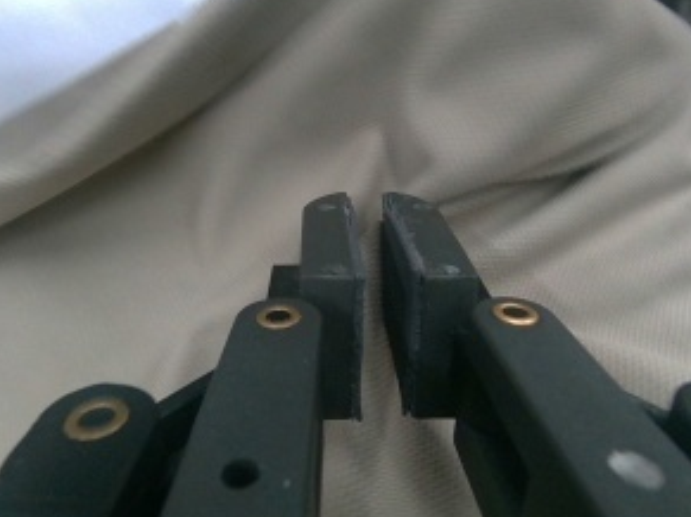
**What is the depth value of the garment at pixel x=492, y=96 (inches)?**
5.0 in

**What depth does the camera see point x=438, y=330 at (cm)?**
8.3 cm

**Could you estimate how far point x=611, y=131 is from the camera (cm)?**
13.0 cm

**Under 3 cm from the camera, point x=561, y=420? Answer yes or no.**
no

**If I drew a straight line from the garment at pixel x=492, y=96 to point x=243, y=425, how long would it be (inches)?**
4.1 in

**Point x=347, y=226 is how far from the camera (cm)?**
9.9 cm

